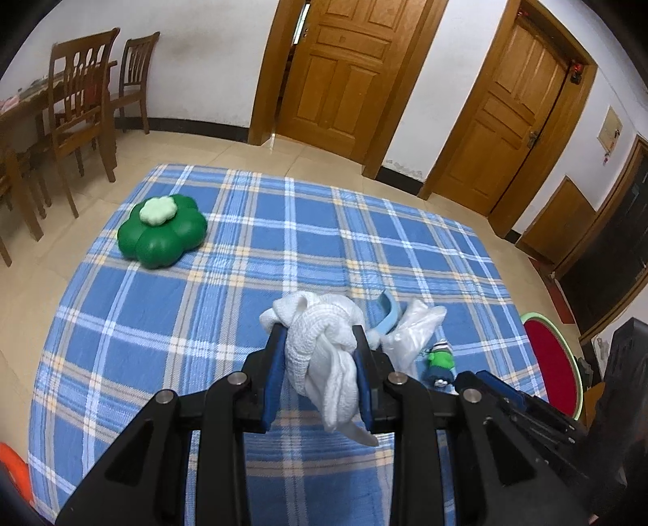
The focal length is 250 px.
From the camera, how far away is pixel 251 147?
1.609m

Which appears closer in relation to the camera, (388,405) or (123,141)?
(388,405)

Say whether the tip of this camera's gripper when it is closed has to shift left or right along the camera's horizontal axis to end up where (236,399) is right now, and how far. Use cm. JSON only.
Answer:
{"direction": "left", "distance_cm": 2.6}

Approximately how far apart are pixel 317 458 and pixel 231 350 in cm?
10.0

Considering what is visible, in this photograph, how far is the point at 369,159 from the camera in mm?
1642

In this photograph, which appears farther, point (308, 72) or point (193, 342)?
point (308, 72)

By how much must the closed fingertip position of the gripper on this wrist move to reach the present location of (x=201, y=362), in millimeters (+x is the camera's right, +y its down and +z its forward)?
(-86, 34, 26)

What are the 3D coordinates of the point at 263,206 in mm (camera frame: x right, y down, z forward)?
(-70, -73, 288)

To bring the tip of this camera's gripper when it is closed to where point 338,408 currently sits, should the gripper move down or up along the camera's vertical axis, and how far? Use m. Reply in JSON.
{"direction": "down", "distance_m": 0.023}

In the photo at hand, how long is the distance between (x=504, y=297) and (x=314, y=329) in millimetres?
343

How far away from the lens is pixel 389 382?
73 millimetres

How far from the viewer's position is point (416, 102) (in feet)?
4.102

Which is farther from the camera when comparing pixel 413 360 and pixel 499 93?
pixel 499 93

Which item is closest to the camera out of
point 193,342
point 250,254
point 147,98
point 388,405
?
point 388,405

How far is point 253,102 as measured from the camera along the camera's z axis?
55.58 inches

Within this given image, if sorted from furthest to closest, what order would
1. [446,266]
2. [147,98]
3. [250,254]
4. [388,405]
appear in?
[147,98] → [446,266] → [250,254] → [388,405]

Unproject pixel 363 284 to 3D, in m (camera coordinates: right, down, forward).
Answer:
(0.042, 0.016, 0.246)

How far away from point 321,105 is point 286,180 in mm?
1692

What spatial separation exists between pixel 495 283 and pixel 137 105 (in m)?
2.535

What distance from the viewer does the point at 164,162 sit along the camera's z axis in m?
1.265

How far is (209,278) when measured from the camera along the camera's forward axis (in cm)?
20.3

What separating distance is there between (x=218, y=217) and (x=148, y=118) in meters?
2.198

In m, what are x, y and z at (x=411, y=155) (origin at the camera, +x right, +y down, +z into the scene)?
(0.628, -0.782, 1.530)

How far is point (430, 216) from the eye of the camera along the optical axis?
387 millimetres

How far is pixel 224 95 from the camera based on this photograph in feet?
4.494

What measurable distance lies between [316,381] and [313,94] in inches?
78.94

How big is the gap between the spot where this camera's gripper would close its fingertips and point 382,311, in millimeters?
114
